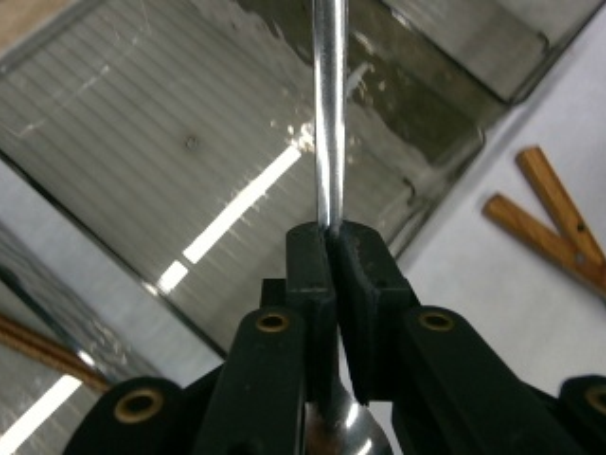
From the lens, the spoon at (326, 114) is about 0.092 m away.
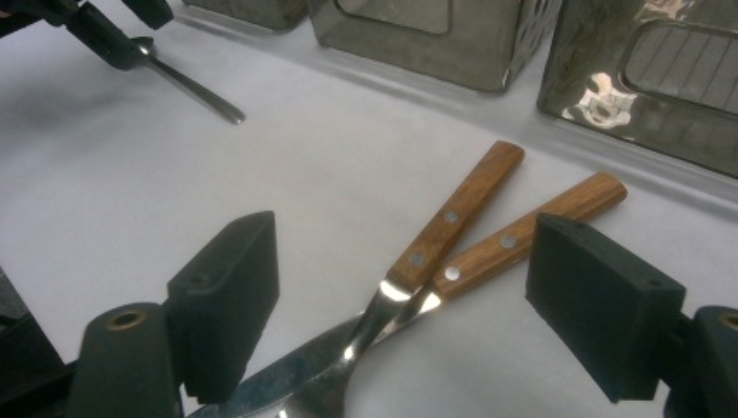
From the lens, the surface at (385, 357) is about 0.147 m away.
